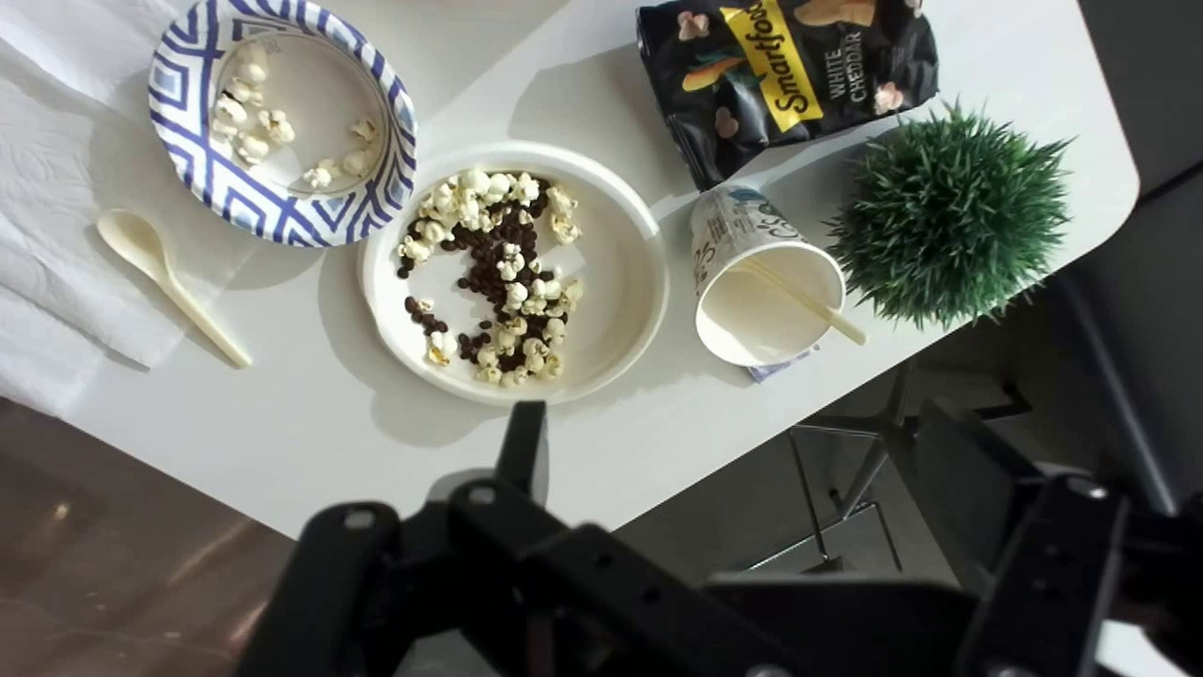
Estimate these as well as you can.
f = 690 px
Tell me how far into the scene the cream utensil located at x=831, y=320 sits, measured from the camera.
41.4 centimeters

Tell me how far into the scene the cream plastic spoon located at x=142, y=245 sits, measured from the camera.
47.5 centimeters

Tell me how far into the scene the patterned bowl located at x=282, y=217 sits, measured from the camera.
44.7 centimeters

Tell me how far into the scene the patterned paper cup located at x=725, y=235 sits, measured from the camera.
41.8 centimeters

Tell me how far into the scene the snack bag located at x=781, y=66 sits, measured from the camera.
40.8 centimeters

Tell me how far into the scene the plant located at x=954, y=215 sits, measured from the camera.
38.3 centimeters

